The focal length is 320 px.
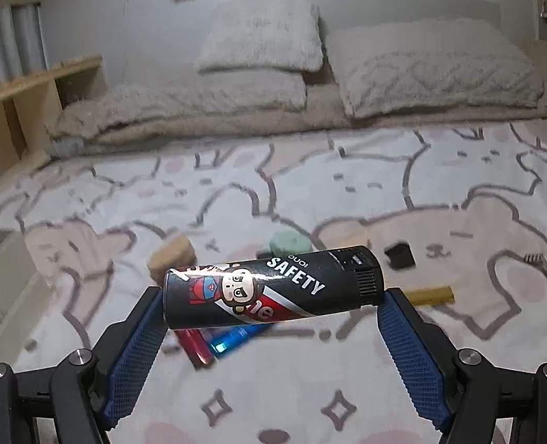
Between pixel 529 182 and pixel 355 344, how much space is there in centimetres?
44.1

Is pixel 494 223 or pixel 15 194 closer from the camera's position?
pixel 494 223

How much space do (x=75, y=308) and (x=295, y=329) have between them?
11.28 inches

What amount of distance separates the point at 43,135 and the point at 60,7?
0.66 meters

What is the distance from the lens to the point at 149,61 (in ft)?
3.71

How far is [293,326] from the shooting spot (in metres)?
0.30

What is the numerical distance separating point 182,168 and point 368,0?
0.93m

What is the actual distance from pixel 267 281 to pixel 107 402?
67 millimetres

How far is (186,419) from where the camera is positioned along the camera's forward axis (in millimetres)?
223

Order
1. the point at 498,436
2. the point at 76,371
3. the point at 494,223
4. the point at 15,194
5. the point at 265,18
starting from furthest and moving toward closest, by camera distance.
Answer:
the point at 265,18, the point at 15,194, the point at 494,223, the point at 498,436, the point at 76,371

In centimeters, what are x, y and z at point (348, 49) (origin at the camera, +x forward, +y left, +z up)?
(87.3, -23.3, 53.3)

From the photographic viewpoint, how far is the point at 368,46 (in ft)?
2.71

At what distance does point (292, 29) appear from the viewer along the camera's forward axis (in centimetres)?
85.3

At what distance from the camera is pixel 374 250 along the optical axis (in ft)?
1.26

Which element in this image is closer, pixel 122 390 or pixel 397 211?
pixel 122 390

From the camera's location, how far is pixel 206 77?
2.849ft

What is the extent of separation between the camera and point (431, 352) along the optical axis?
0.237 feet

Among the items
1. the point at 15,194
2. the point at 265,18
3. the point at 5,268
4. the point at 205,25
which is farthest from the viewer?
the point at 205,25

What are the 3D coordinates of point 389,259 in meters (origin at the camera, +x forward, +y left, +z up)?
(0.365, -0.137, -0.046)

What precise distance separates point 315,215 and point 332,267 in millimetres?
358

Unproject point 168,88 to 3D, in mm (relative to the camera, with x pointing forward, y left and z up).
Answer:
(833, 304, 381)

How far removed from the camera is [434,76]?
722mm

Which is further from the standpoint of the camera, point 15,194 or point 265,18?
point 265,18
